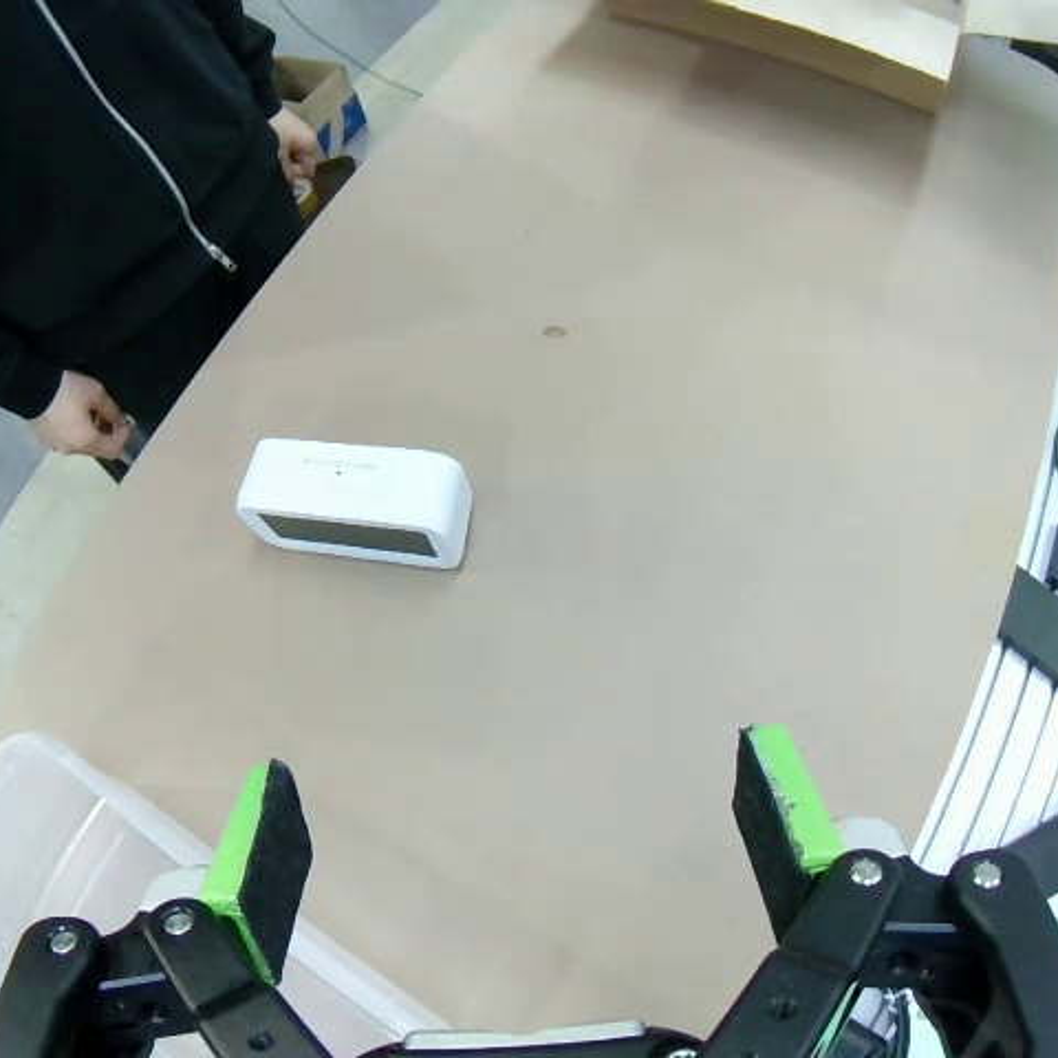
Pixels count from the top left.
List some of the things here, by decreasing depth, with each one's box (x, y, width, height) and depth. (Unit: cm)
1. cardboard box: [276, 57, 90, 102], 174.8 cm
2. white rectangular device: [236, 439, 236, 130], 45.3 cm

